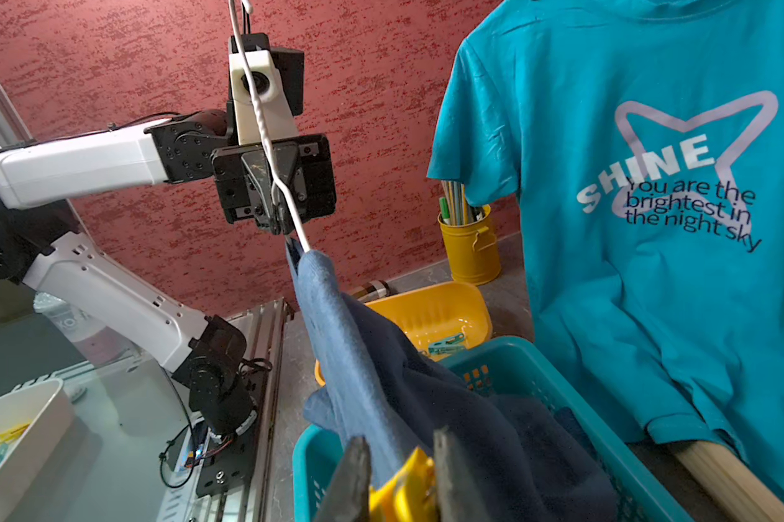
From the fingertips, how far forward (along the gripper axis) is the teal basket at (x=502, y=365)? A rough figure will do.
28 centimetres
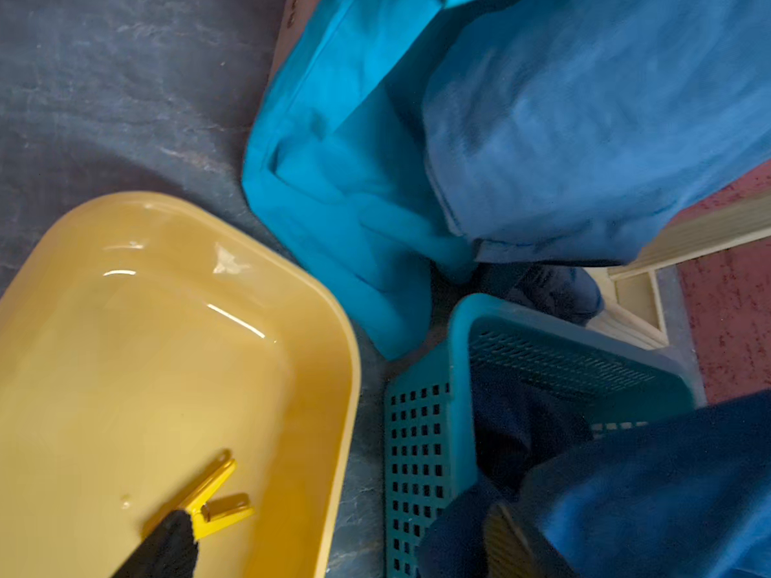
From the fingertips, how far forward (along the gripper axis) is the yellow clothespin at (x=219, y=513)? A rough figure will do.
9 centimetres
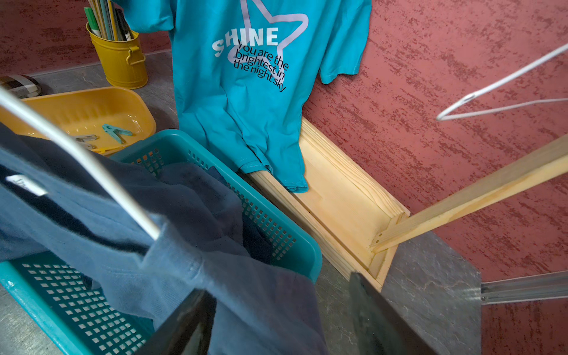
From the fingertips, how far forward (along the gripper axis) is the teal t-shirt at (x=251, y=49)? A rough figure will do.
43 centimetres
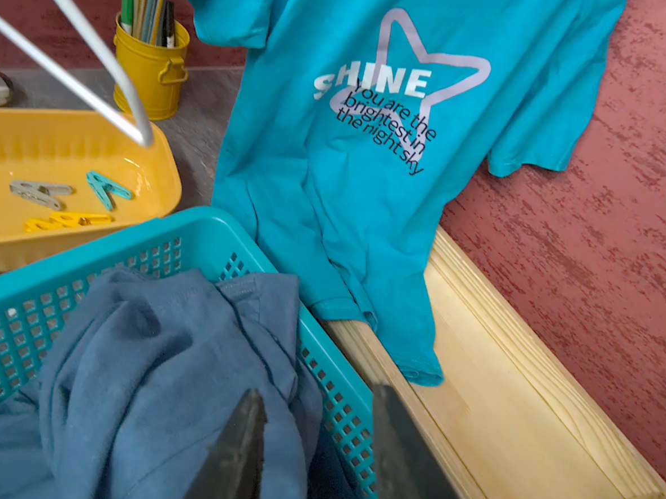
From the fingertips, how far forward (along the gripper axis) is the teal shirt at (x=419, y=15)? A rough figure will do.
36 centimetres
